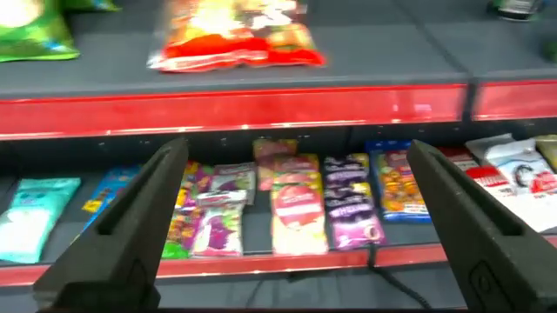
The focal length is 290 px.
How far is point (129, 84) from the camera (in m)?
0.292
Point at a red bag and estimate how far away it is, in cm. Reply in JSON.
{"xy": [235, 39], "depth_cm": 29.6}
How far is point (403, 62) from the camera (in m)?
0.317
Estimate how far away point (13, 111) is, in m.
0.287
